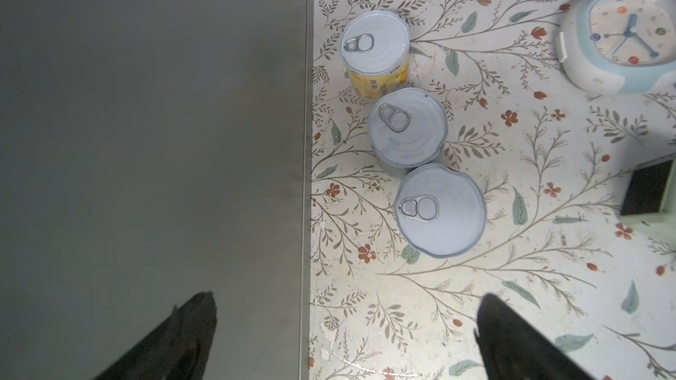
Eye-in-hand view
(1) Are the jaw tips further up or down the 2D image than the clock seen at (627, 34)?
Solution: down
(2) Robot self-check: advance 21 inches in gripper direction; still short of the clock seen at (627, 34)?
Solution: no
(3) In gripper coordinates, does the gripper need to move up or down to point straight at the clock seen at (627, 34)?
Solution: up
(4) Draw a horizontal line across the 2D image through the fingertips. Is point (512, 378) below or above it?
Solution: below
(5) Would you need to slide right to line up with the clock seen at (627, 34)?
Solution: yes
